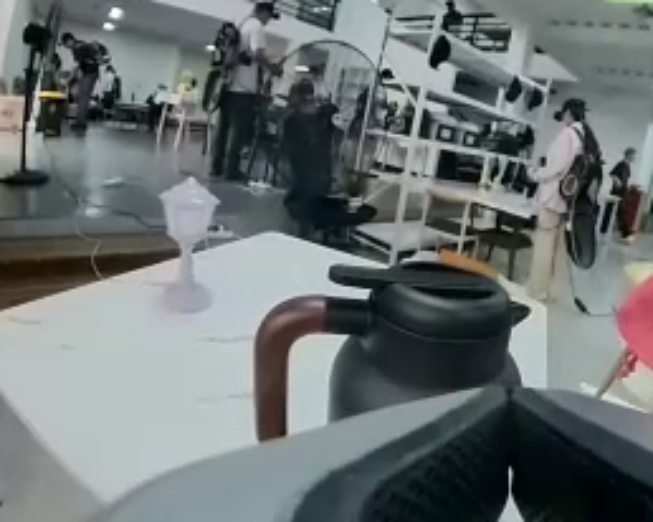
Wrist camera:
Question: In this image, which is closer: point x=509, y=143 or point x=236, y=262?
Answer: Comparing point x=509, y=143 and point x=236, y=262, the smaller distance from the camera belongs to point x=236, y=262.

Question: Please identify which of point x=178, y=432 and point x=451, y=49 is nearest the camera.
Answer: From the camera's viewpoint, the closer of point x=178, y=432 and point x=451, y=49 is point x=178, y=432.

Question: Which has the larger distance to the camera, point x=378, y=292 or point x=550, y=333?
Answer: Measured from the camera, the farther of point x=378, y=292 and point x=550, y=333 is point x=550, y=333.

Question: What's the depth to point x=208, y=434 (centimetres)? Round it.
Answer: The camera sees point x=208, y=434 at a depth of 40 cm.

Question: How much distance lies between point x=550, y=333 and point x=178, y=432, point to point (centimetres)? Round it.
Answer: The actual distance between point x=550, y=333 and point x=178, y=432 is close to 231 cm.

